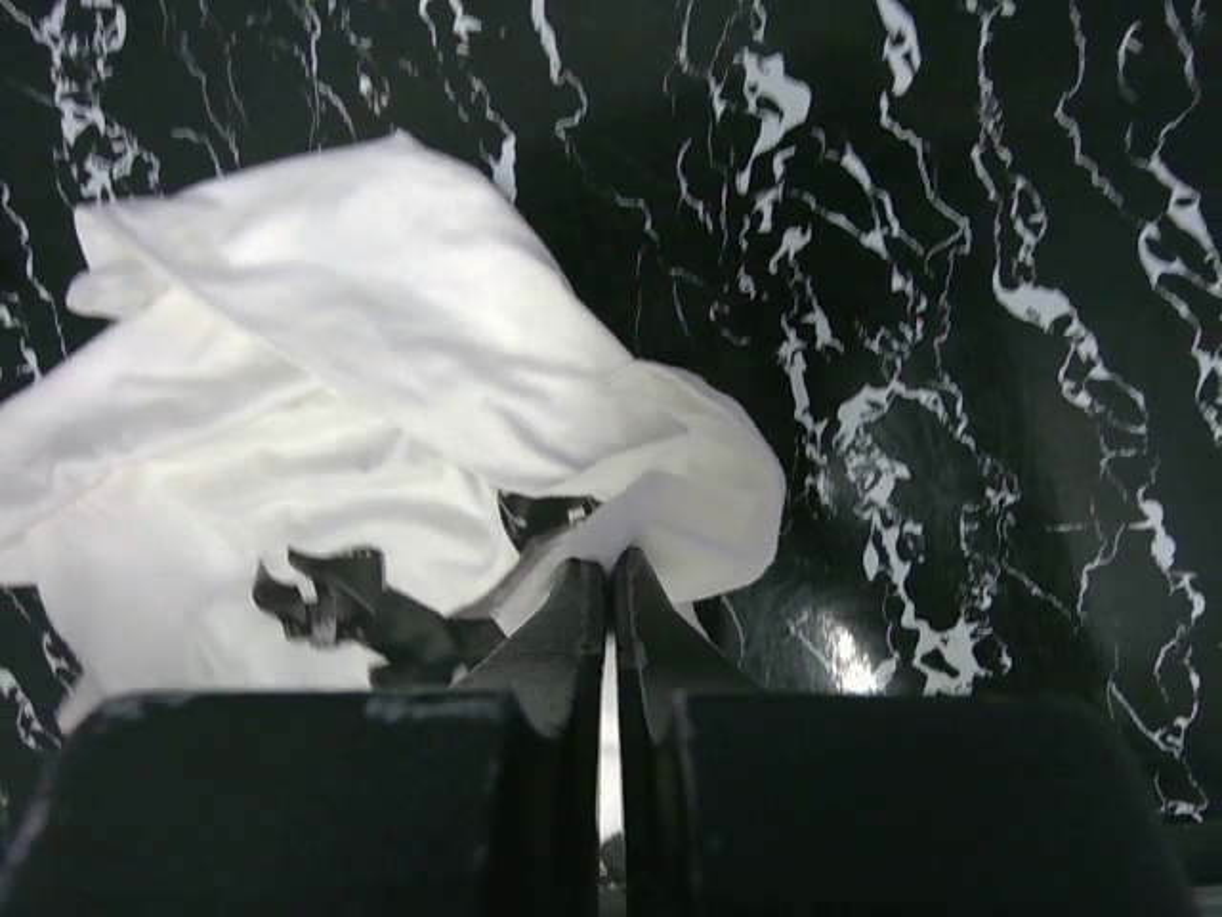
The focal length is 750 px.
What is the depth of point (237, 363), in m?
0.354
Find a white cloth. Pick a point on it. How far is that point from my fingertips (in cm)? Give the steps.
Where the fingertips would meet: pixel (609, 564), depth ≈ 14.9 cm
White cloth: pixel (382, 325), depth ≈ 34.0 cm
Ahead = object depth - fingertip depth = 34.0 - 14.9 = 19.1 cm
Right of the fingertips ≈ -10.6 cm
Down from the fingertips ≈ -8.3 cm
Distance = √(ahead² + right² + down²) = √(19.1² + (-10.6)² + (-8.3)²) = 23.4 cm
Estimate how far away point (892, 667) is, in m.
0.335
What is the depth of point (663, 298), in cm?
33.8
